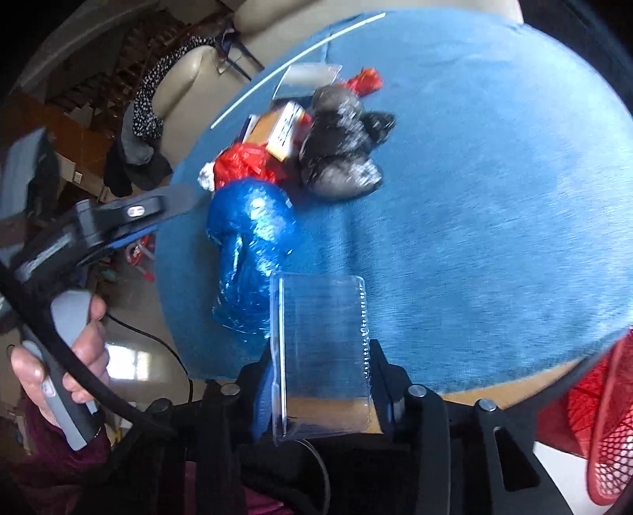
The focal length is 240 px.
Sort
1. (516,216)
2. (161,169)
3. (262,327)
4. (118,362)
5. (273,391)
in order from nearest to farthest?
(273,391), (516,216), (262,327), (161,169), (118,362)

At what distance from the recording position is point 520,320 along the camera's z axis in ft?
0.327

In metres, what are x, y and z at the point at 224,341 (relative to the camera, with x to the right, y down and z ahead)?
(-0.088, 0.057, 0.207)

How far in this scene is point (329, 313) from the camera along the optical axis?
109 mm

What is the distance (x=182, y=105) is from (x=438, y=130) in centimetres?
100.0

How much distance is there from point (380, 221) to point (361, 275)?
42mm

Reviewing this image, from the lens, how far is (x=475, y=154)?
0.458 ft

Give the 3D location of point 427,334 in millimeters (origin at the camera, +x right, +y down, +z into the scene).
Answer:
(61, 31, 127)

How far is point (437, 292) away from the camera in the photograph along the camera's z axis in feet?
0.431

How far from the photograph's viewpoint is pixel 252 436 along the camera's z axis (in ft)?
0.205

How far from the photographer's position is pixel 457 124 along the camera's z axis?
0.505 feet

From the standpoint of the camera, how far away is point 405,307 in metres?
0.139

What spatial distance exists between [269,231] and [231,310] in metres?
0.063

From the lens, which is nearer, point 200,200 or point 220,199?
point 220,199

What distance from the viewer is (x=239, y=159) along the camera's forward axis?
181 mm

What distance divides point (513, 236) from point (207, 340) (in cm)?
26.9

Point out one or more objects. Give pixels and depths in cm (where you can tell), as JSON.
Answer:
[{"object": "clear plastic container", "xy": [320, 356]}, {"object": "red plastic bag", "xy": [245, 166], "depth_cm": 18.3}, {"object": "round table", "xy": [514, 197], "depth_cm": 11.7}, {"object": "red mesh basket", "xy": [609, 427]}, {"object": "blue plastic bag", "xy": [249, 253], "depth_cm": 15.8}, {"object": "black plastic bag", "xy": [340, 155], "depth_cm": 16.5}]

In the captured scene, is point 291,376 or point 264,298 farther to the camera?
point 264,298
